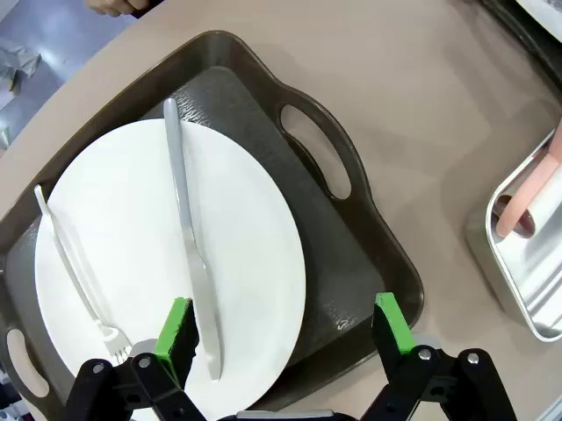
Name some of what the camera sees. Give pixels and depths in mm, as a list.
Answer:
- fork [109, 334]: 236 mm
- silver knife [186, 228]: 231 mm

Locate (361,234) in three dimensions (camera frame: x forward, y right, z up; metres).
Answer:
(0.226, 0.059, -0.014)

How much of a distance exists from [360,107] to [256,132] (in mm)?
88

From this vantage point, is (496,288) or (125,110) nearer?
(496,288)

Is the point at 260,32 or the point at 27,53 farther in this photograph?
the point at 27,53

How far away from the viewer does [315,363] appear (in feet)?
0.708

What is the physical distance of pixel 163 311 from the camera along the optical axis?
23.4 cm

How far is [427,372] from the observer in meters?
0.083

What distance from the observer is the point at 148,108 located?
0.261 metres

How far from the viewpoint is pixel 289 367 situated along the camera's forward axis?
226mm

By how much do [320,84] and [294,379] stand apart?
0.236 metres

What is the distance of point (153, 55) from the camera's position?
0.276m

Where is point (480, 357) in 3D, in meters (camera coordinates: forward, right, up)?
(0.085, 0.067, -0.048)

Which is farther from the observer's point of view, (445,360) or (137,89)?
(137,89)

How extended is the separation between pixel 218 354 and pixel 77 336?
14.0 cm

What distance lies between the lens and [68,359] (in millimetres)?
230

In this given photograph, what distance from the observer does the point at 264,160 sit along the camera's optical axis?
9.68 inches

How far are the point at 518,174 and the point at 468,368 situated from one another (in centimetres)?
15.5
